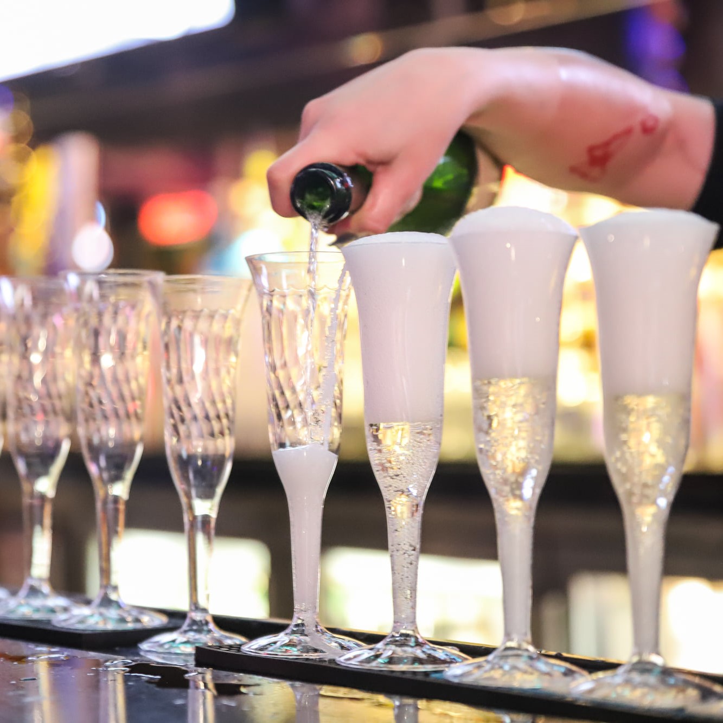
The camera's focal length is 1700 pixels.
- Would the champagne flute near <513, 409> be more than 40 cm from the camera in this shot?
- Yes
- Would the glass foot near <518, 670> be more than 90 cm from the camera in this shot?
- No
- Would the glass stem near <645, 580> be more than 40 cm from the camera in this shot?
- Yes
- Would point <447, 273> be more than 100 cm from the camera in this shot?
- No
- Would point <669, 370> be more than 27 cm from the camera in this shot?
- Yes
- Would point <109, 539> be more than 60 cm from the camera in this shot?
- Yes
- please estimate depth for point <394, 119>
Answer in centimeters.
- Somewhere near 87.8 cm.
